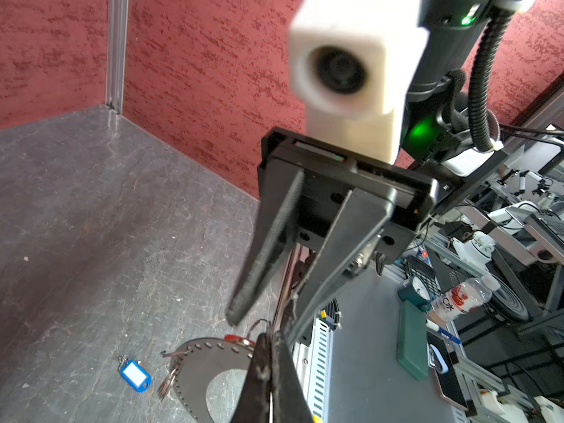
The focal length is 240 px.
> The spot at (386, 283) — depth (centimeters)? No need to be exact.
Approx. 78 cm
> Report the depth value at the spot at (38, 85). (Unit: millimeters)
Approx. 536 mm
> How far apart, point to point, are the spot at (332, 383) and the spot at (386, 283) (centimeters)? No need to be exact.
Approx. 40 cm
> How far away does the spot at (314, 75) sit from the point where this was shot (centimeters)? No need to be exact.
Approx. 9 cm
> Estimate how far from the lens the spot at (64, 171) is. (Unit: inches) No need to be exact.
Approx. 20 in
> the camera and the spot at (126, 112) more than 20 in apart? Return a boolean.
True
